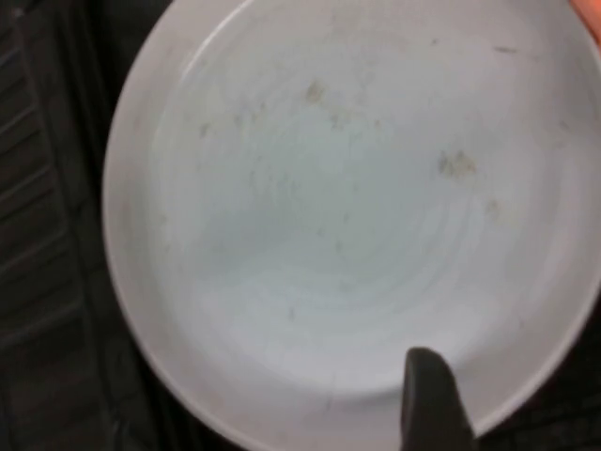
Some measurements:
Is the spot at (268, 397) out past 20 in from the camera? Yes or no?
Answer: no
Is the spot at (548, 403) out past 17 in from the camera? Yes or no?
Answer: no
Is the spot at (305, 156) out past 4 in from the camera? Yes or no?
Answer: yes
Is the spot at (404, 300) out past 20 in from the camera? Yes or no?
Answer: no
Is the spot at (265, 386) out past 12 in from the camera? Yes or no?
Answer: no
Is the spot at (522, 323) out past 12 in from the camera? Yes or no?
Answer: no
